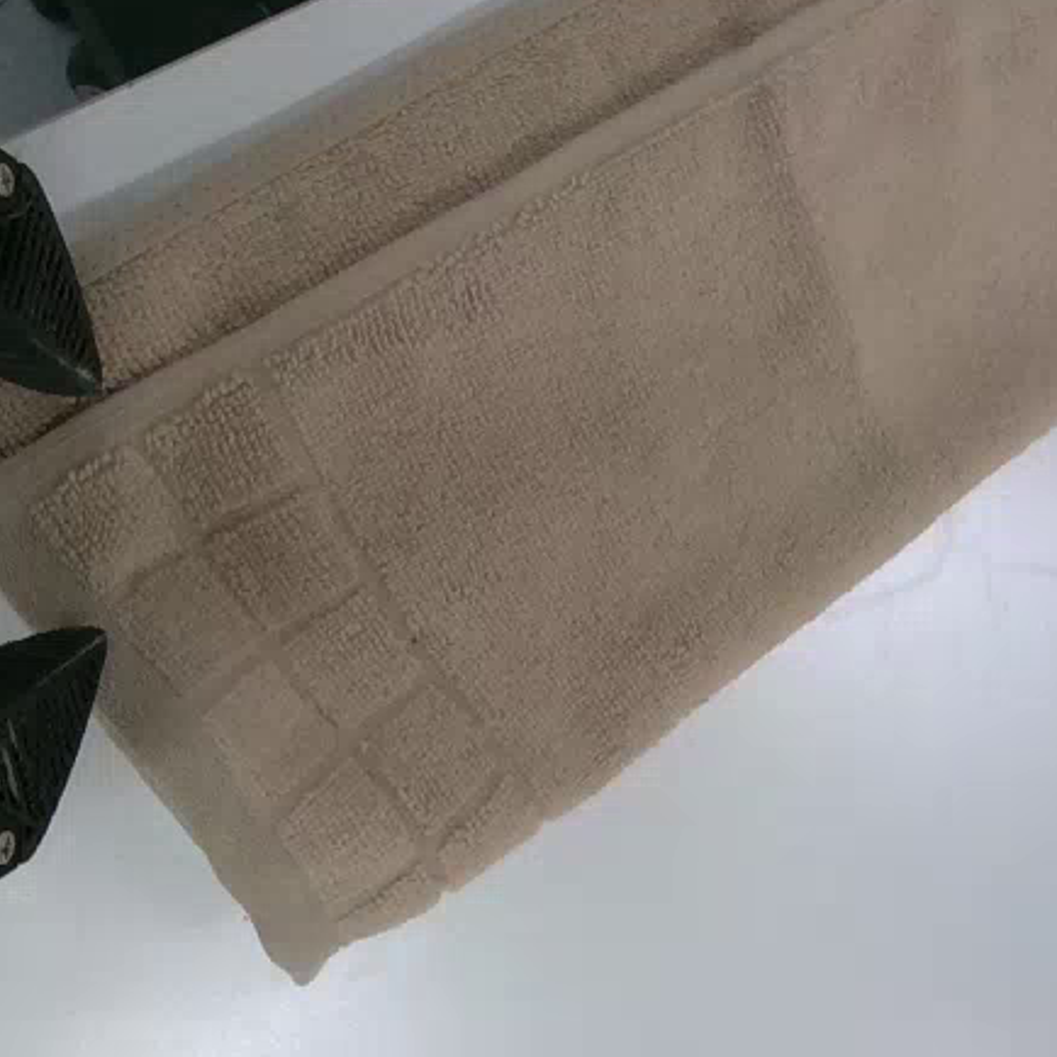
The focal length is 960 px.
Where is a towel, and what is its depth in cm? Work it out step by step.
Location: (563, 361)
Opposite edges: (457, 39), (817, 610)
Apparent size = sqrt((817 - 457)^2 + (610 - 39)^2) = 675 px
Real size ≈ 17.6 cm
Depth = focal length * real size / apparent size = 960 * 17.6 / 675 = 25.0 cm
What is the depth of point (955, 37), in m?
0.256
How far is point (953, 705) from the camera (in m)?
0.318
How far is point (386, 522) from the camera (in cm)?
22.2
